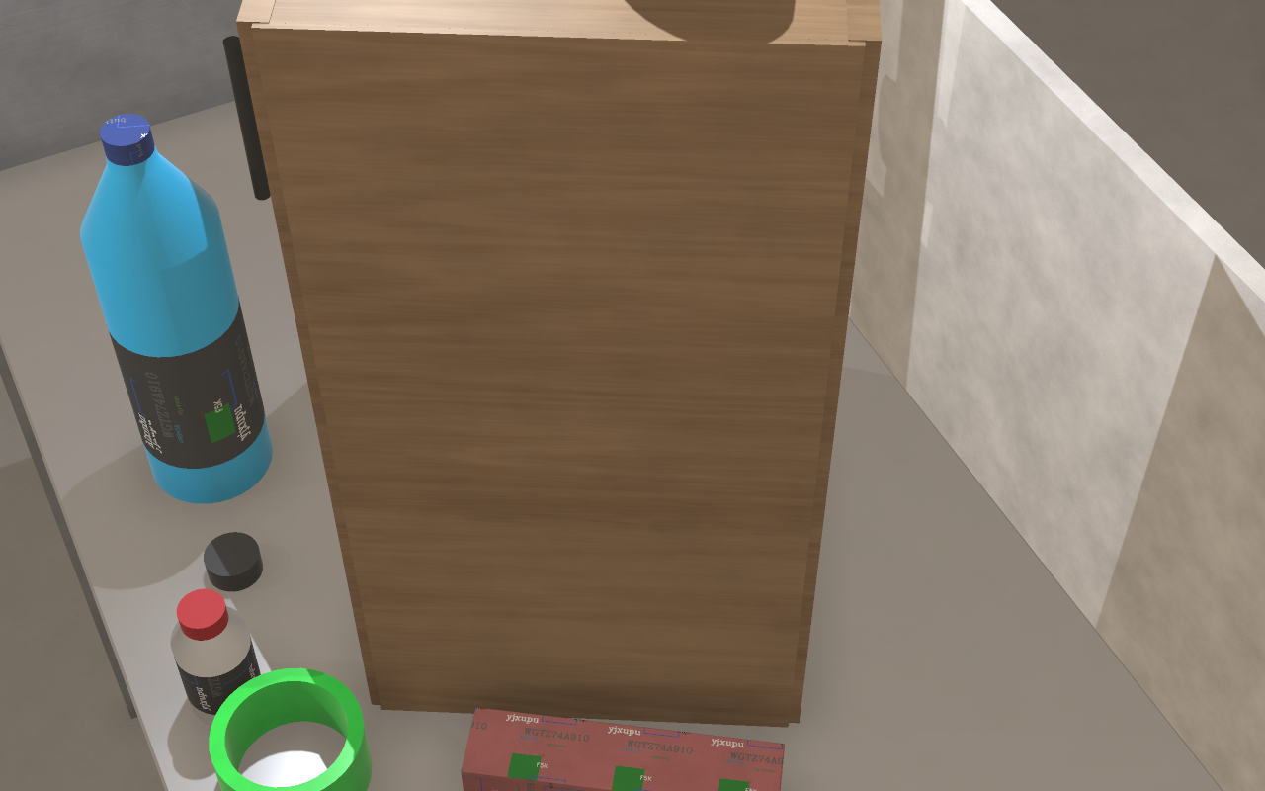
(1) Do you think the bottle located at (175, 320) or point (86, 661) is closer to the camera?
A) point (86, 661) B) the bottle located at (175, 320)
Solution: B) the bottle located at (175, 320)
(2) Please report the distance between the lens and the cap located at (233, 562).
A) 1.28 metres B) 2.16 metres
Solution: A) 1.28 metres
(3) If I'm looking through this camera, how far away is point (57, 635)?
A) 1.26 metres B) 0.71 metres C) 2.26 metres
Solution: C) 2.26 metres
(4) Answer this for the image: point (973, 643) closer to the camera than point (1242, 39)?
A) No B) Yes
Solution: B) Yes
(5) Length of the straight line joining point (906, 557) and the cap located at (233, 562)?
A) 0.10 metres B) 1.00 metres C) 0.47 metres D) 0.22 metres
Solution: C) 0.47 metres
